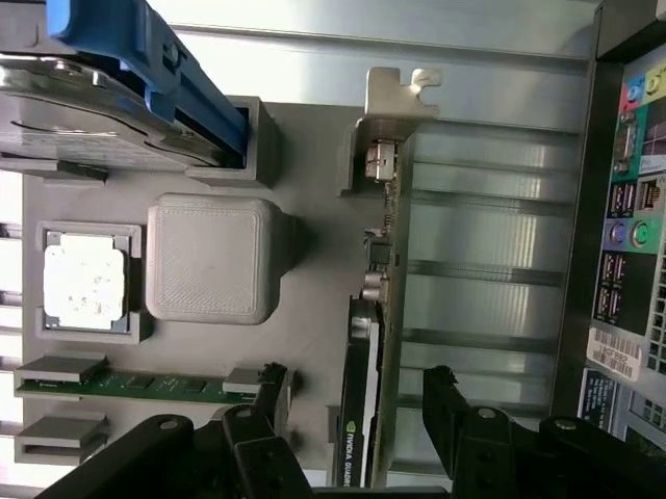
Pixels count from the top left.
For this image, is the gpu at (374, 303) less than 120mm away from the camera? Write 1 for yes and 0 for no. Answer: 0
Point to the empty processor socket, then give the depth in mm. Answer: empty processor socket not found
